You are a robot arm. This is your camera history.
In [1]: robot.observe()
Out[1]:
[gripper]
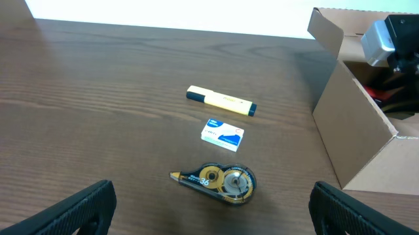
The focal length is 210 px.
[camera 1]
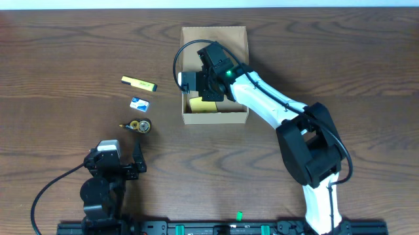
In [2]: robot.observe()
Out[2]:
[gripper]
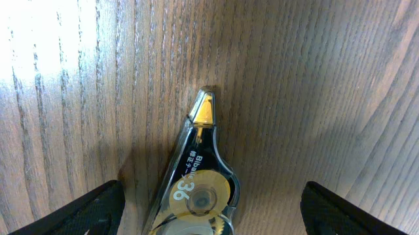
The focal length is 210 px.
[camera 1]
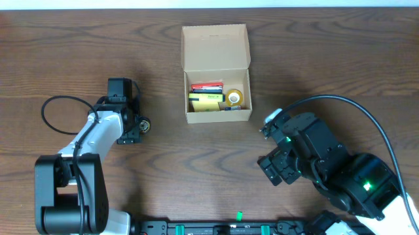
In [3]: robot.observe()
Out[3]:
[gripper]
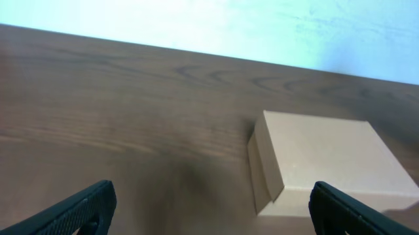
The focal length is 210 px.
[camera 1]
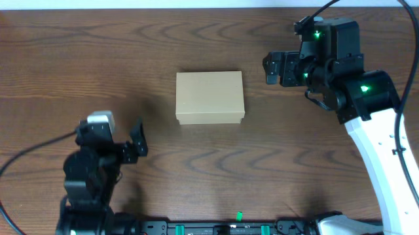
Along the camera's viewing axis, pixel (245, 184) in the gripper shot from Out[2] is 11.8 centimeters out.
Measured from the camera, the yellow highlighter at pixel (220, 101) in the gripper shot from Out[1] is 34.2 centimeters away.
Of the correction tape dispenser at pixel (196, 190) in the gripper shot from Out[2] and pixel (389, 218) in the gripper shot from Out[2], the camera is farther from pixel (389, 218) in the gripper shot from Out[2].
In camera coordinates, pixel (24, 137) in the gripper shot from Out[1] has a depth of 28.7 centimeters.
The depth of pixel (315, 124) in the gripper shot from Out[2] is 11.6 centimeters.
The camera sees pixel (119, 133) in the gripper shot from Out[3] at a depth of 38.9 centimeters.
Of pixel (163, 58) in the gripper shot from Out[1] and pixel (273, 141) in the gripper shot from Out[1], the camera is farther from pixel (163, 58) in the gripper shot from Out[1].
